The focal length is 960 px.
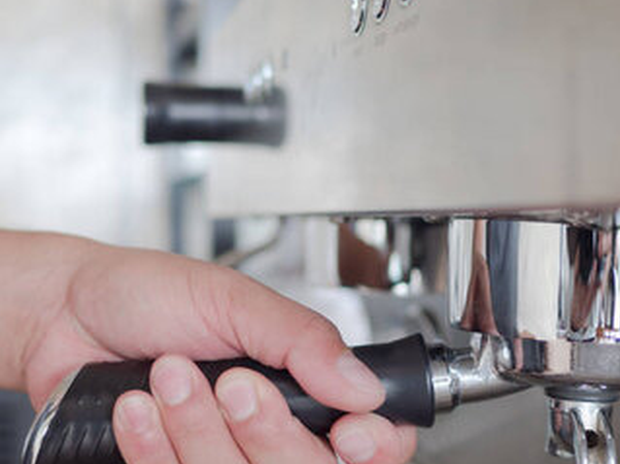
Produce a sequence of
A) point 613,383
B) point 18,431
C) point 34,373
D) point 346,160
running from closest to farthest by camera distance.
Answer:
point 613,383, point 346,160, point 34,373, point 18,431

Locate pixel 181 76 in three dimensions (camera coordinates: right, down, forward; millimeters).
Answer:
(-248, -300, 1876)

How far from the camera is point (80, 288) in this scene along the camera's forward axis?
1.98 feet

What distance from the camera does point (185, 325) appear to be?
1.86 feet

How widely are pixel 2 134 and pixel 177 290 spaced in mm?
1441

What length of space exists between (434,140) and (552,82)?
8 centimetres

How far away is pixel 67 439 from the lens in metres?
0.41

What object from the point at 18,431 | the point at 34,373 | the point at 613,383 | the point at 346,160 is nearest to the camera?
the point at 613,383

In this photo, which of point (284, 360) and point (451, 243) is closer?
point (451, 243)

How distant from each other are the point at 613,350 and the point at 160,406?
0.67 feet

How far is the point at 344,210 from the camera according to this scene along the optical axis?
0.43 meters

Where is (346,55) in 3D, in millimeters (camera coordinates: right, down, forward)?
(16, -77, 421)

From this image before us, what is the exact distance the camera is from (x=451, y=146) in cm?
31

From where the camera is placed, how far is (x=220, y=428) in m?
0.45

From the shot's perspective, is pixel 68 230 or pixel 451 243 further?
pixel 68 230

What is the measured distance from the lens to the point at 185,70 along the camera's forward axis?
6.06 ft

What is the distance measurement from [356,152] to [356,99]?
22mm

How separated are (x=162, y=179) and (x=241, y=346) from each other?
1.41 meters

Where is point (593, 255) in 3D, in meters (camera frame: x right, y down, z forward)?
(0.09, 0.01, 0.32)

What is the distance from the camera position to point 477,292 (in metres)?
0.36

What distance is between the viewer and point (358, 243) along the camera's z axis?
66 cm

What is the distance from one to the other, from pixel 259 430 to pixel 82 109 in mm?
1558

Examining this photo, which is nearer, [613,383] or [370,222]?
[613,383]
